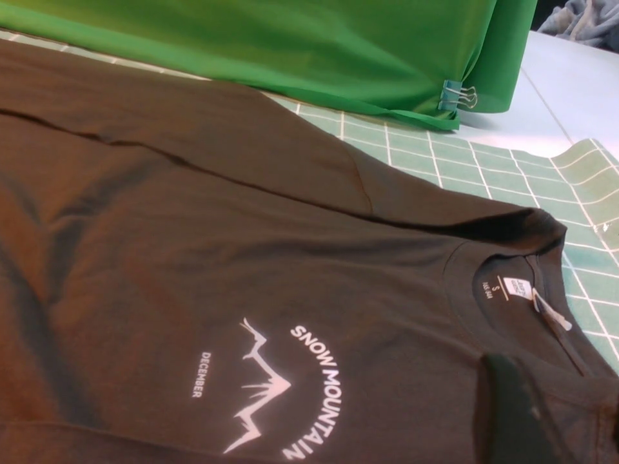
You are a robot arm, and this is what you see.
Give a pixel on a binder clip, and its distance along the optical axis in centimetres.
x=457, y=96, 63.5 centimeters
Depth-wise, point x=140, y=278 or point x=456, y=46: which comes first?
That would be point x=140, y=278.
